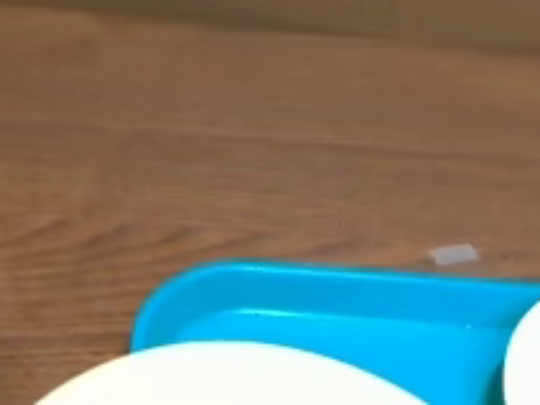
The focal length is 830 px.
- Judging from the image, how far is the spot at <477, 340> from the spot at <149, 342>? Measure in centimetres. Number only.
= 14.4
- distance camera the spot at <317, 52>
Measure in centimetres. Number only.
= 59.3
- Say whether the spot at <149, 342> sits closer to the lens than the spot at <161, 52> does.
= yes
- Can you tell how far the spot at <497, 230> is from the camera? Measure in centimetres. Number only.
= 44.2
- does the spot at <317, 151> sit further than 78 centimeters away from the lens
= no
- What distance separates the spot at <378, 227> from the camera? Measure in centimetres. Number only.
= 42.9
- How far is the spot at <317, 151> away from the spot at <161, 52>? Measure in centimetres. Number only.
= 14.9
